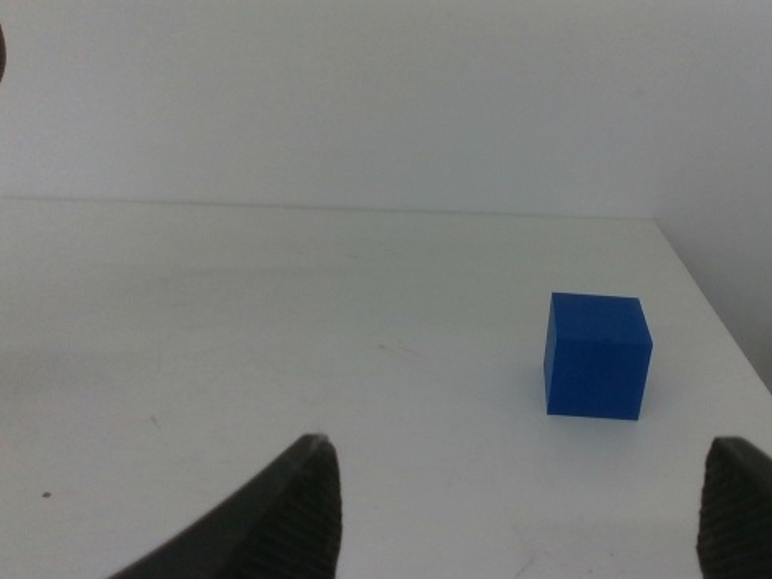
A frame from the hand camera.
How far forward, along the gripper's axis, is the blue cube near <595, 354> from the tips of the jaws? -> ~237 mm
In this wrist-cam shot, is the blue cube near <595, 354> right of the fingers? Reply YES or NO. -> YES
